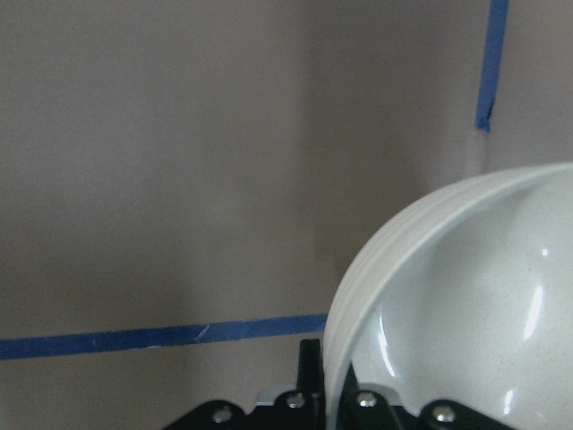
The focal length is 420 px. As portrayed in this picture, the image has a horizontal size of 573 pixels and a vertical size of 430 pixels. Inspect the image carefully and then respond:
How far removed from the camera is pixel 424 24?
18.9 centimetres

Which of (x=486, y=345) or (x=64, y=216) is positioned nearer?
(x=64, y=216)

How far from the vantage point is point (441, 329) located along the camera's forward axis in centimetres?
22.0

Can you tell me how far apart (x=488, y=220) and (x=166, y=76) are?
163 mm

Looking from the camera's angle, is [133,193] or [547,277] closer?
[133,193]

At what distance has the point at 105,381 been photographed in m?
0.195

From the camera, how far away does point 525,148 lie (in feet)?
0.708

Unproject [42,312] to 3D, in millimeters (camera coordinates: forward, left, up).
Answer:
(182, 108, -42)

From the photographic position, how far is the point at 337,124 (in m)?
0.191

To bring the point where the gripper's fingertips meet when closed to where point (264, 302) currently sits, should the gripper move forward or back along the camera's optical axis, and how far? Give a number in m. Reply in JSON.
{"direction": "forward", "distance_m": 0.043}

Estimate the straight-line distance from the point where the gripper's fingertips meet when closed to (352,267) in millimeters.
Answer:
40

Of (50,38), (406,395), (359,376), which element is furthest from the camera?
(406,395)

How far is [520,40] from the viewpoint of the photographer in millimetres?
202

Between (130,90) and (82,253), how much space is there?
7.2cm

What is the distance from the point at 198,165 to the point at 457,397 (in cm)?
17.6

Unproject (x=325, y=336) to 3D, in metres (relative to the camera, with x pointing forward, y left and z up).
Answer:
(0.146, -0.013, -0.042)

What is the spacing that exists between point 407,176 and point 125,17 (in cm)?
14.2

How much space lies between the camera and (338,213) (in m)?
0.201

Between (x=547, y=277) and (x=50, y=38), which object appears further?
(x=547, y=277)

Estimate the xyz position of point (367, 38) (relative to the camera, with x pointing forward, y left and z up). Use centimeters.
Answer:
(18.5, -3.5, 8.0)

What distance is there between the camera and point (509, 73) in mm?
204

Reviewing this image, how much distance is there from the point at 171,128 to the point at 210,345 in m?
0.104

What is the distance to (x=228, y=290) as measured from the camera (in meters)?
0.198

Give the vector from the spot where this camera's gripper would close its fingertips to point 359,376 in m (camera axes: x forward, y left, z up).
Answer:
(0.029, -0.020, -0.016)

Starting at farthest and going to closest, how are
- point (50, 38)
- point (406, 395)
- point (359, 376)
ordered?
1. point (406, 395)
2. point (359, 376)
3. point (50, 38)

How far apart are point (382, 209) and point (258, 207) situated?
0.062 m

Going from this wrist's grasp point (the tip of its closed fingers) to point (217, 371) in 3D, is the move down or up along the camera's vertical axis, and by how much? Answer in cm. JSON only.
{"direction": "down", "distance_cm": 1.9}
